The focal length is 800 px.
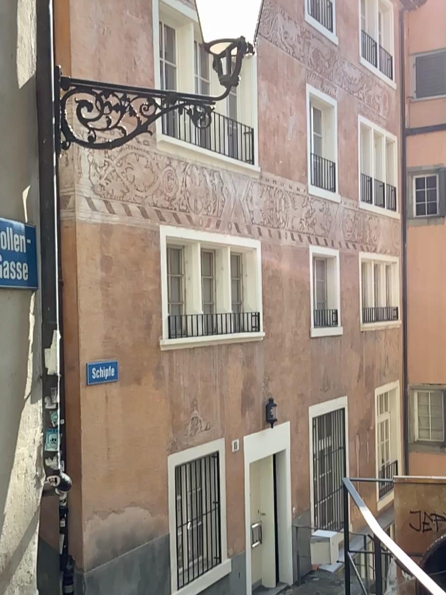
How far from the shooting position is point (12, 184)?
11.9 feet

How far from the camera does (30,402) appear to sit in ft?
12.4

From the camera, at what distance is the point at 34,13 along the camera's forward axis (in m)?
3.77

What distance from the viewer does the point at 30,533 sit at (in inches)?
148

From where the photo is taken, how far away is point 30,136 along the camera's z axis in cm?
381

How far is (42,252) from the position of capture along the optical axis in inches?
150

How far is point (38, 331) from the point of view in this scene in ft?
12.5
